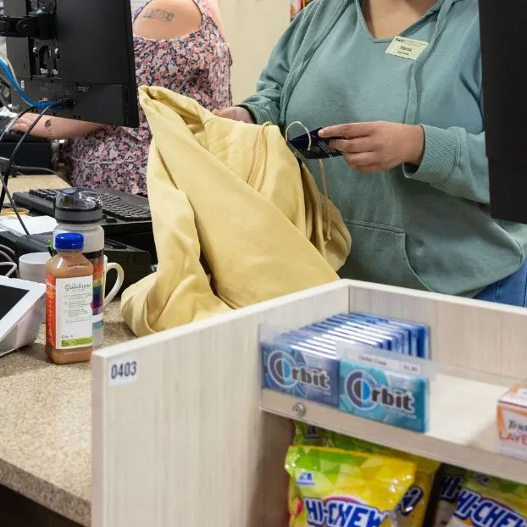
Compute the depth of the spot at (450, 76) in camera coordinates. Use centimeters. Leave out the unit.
274
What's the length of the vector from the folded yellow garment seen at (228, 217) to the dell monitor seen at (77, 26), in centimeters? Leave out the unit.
69
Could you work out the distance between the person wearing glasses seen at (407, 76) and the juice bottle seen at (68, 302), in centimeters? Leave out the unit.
69
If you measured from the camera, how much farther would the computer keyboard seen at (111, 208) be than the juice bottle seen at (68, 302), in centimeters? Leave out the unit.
59
